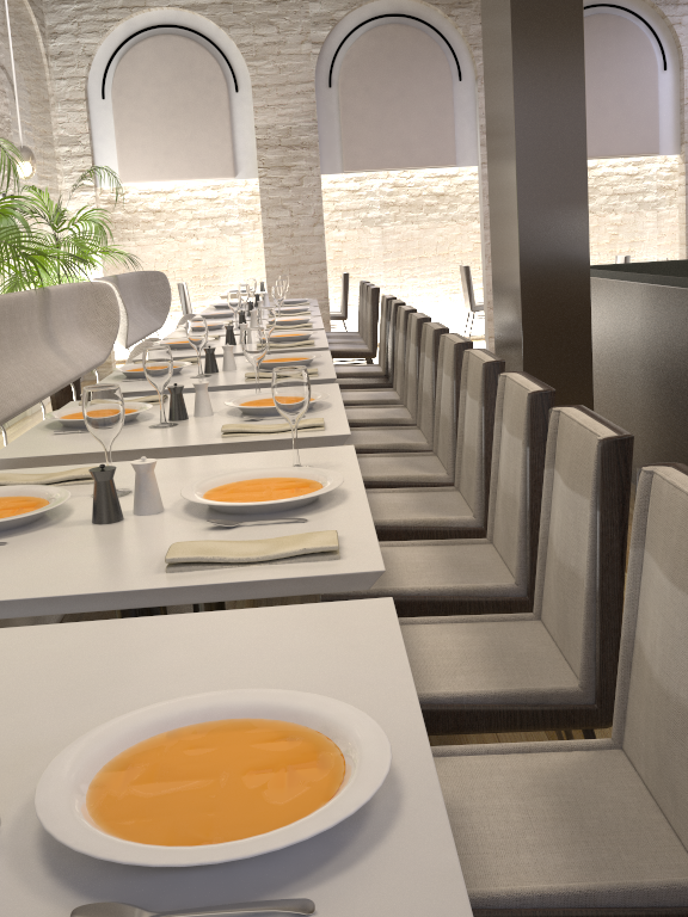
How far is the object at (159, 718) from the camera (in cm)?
97.2
